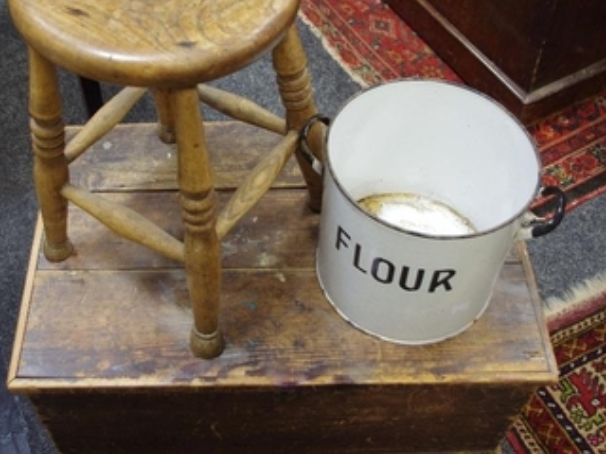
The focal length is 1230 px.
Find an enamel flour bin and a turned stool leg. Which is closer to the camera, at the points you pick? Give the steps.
Enamel flour bin: pixel (423, 207), depth ≈ 170.7 cm
Turned stool leg: pixel (197, 224), depth ≈ 143.9 cm
Comparison: 143.9 < 170.7
Closer to the camera: turned stool leg
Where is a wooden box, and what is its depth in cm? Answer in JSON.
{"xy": [267, 354], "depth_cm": 159.3}
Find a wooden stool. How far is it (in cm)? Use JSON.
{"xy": [163, 46], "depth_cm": 131.4}
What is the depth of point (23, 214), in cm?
219.7
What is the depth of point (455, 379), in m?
1.568
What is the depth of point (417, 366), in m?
1.580
